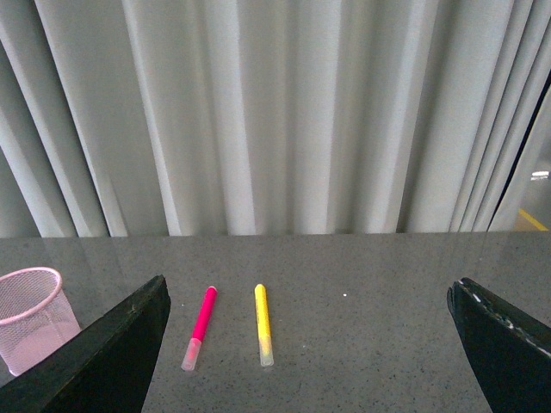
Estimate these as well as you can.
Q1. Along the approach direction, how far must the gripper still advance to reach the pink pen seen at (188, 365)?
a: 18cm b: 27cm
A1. a

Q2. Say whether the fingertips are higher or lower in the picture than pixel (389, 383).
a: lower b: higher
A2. b

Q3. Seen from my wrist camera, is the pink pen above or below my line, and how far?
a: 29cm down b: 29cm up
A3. a

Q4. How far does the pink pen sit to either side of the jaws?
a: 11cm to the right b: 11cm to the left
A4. b

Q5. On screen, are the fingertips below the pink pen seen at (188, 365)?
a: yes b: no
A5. b

